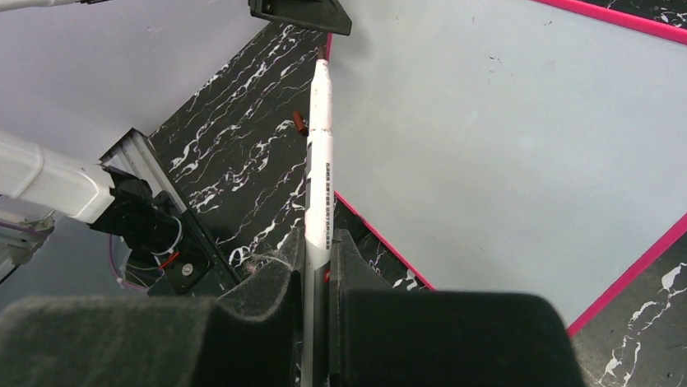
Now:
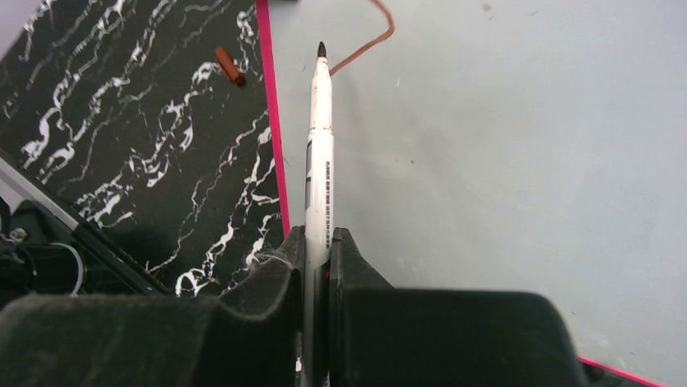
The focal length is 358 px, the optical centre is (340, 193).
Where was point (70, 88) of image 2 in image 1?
[207, 129]
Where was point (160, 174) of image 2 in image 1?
[241, 184]
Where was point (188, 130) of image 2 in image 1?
[265, 159]
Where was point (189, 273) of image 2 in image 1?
[240, 249]
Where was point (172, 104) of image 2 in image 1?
[260, 142]
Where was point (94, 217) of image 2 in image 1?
[196, 206]
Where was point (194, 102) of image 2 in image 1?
[273, 142]
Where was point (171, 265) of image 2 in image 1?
[231, 242]
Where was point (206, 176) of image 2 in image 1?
[267, 188]
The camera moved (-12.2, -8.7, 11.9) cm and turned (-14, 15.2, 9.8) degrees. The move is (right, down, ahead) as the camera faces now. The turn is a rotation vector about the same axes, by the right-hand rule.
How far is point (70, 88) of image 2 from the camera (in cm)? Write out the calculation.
Match in image 1: (207, 129)
Lens distortion: small
Corrected for the turn = (207, 129) rotated by (14, -15.2, -9.8) degrees = (47, 53)
Shift in y = 53 − 88 = -35 px
Pixels from centre = 53 − 193 = -140 px
Depth = (focal length × move down − pixels from centre × move ahead) ÷ shift = (358 × (-8.7) − (-140) × 11.9) ÷ (-35) = (-3114.6 − (-1666)) ÷ (-35) = -1448.6 ÷ (-35) = 41.4 cm
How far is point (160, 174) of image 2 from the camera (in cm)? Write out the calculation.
Match in image 1: (241, 184)
Lens distortion: small
Corrected for the turn = (241, 184) rotated by (14, -15.2, -9.8) degrees = (114, 116)
Shift in y = 116 − 174 = -58 px
Pixels from centre = 116 − 193 = -77 px
Depth = (focal length × move down − pixels from centre × move ahead) ÷ shift = (358 × (-8.7) − (-77) × 11.9) ÷ (-58) = (-3114.6 − (-916.3)) ÷ (-58) = -2198.3 ÷ (-58) = 37.9 cm
